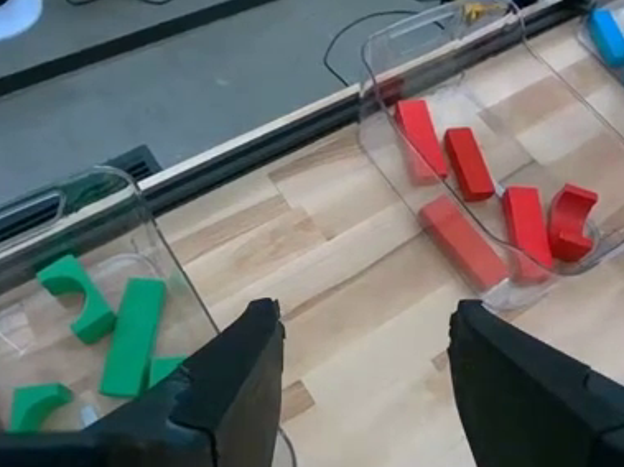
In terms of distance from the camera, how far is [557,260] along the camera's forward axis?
0.477m

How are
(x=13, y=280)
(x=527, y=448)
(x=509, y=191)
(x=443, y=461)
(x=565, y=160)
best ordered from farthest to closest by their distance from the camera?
(x=565, y=160) > (x=509, y=191) > (x=13, y=280) > (x=443, y=461) > (x=527, y=448)

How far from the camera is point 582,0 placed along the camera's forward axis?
61.4cm

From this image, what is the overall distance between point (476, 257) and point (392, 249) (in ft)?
0.237

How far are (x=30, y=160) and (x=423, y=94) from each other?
50.16 inches

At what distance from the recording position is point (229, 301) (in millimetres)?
440

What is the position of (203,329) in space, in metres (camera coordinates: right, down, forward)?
(-0.086, 0.077, 0.427)

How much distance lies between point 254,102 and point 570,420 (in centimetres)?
162.7

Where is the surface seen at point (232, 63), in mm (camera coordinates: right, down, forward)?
(-250, -542, 1693)

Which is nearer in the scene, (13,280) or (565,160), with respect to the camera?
(13,280)

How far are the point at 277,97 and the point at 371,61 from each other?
46.99 inches

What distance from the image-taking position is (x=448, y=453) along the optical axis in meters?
0.397

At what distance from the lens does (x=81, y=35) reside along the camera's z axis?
67.00 inches

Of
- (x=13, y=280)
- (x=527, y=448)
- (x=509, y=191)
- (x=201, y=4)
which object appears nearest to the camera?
(x=527, y=448)

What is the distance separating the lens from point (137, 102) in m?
1.589

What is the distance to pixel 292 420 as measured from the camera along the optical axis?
40.0 cm

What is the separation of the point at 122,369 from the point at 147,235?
0.121 meters

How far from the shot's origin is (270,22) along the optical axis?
179.8 cm

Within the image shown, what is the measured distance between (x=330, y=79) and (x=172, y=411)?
67.10 inches

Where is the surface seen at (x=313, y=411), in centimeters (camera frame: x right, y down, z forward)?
(0.2, 13.5, 40.4)

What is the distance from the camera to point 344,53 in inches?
68.88

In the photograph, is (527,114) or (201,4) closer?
(527,114)

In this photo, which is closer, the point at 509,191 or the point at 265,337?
the point at 265,337
